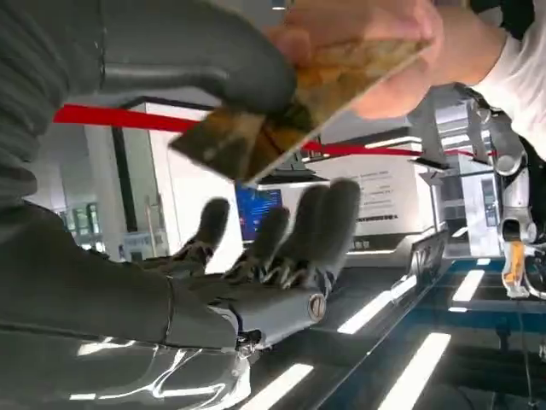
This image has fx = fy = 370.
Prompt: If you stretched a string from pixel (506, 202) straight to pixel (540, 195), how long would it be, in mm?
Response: Approximately 167 millimetres.

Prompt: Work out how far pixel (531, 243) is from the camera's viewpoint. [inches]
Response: Approximately 58.2 inches.

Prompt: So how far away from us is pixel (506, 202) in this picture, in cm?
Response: Approximately 148.7 centimetres.

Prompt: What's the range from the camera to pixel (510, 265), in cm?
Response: Approximately 160.9 centimetres.

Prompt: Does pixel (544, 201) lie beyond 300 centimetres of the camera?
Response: No.

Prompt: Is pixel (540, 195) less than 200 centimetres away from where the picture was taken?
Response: Yes.

